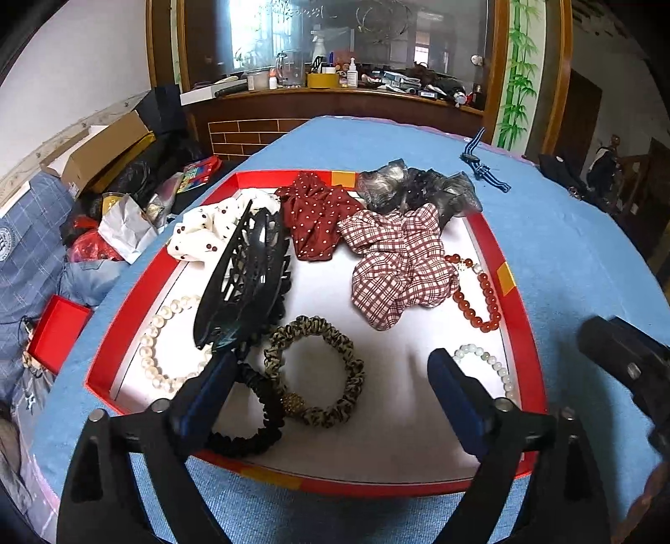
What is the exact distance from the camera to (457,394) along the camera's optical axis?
0.079m

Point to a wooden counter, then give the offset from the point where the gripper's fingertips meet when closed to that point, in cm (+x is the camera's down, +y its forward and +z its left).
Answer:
(335,109), offset (-59.5, 58.3, -1.0)

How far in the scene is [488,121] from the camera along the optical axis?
62.0 cm

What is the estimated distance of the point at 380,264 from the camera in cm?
15.6

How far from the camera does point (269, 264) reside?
150 millimetres

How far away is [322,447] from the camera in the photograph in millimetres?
111

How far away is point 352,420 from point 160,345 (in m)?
0.134

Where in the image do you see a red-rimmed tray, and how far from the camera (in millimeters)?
(517, 334), 138 millimeters

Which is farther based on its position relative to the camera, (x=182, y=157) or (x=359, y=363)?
(x=182, y=157)

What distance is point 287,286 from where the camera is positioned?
173 mm

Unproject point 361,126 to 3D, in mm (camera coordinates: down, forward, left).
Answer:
(-369, 538, -68)

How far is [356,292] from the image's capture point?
6.06 inches

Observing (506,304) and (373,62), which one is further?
(373,62)

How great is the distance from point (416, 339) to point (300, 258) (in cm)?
10.2

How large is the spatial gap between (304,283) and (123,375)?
5.88 inches

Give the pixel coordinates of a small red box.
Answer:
(58, 330)

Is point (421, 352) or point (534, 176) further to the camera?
point (534, 176)

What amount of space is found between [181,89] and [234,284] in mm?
1310

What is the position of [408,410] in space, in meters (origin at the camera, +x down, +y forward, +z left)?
(0.071, 0.124, -0.041)

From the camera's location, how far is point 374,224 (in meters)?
0.177
